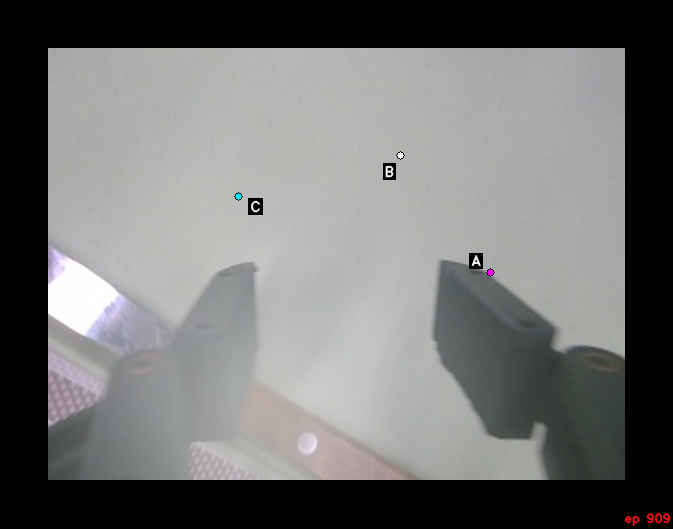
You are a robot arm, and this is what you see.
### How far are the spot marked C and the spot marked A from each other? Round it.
About 4 inches, straight-line.

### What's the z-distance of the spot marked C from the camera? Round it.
Estimated at 5 inches.

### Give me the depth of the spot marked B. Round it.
6 inches from the camera.

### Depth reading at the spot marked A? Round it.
Estimated at 6 inches.

